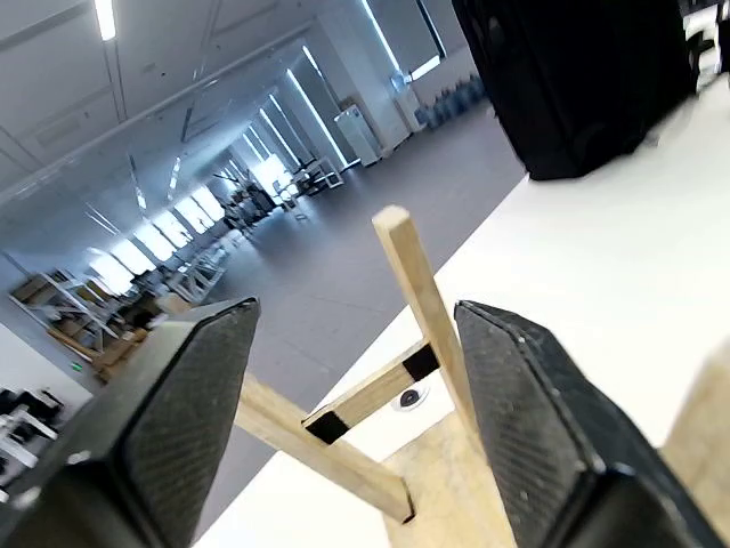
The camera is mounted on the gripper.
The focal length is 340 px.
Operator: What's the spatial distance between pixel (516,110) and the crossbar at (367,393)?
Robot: 597 millimetres
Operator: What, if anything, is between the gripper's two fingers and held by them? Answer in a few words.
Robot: Nothing clearly held
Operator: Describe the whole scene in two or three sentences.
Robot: A tilted view from a gripper shows a light wooden structure with a bar marked by black patches, on a white table. A large black object stands on the table towards the upper right. Behind it is a big room with a grey floor, bright windows, ceiling lights and cluttered shelving.
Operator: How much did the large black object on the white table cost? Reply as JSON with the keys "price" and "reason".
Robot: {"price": null, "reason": "The price can't be told from the photo."}
